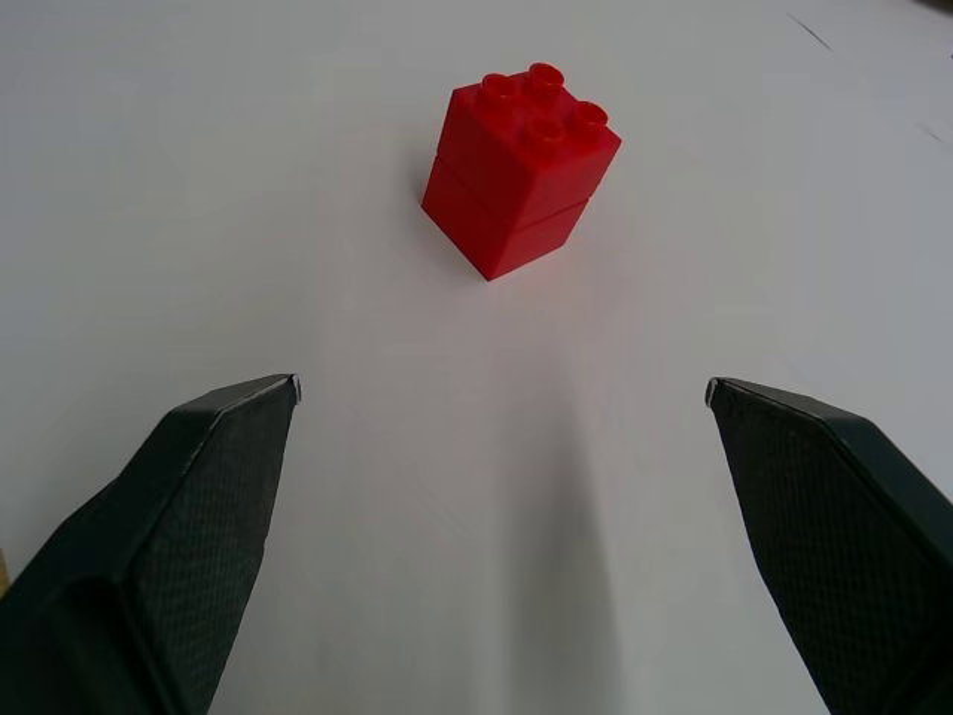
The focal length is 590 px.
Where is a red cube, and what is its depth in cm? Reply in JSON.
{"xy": [521, 175], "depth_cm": 13.7}
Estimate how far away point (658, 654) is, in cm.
11.5
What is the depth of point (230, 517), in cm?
7.2
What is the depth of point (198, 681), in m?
0.064
